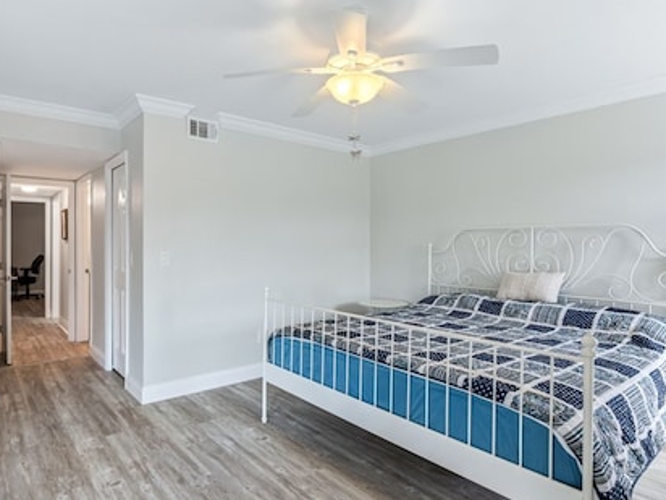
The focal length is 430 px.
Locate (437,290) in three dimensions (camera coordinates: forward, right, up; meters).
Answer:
(4.56, 1.04, -0.41)

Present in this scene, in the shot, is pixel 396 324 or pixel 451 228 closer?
pixel 396 324

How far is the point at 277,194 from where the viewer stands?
171 inches

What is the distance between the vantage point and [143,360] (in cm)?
340

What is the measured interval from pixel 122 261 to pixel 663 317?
436cm

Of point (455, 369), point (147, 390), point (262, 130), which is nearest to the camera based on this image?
point (455, 369)

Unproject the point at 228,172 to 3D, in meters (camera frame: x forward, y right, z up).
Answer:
(3.93, -1.00, 0.73)

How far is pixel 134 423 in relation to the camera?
3044mm

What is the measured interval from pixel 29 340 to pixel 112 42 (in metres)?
4.64

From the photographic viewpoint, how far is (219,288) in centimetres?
391

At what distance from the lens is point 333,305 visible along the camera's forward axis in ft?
16.1

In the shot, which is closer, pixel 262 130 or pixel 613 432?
pixel 613 432

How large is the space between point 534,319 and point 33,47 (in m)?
3.89

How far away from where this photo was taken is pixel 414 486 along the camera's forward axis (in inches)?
95.8

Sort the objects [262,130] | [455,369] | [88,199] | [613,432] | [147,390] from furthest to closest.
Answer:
[88,199] > [262,130] > [147,390] > [455,369] > [613,432]

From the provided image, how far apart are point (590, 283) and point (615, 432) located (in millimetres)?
2151

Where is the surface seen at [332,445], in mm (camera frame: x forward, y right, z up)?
(2866, -24, -1293)

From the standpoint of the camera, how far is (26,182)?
4.92m

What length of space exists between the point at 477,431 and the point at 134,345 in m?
2.84

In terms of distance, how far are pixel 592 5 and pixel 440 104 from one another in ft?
4.94

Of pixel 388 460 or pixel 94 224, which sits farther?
pixel 94 224

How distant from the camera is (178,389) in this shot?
359cm

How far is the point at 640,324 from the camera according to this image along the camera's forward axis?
301 cm
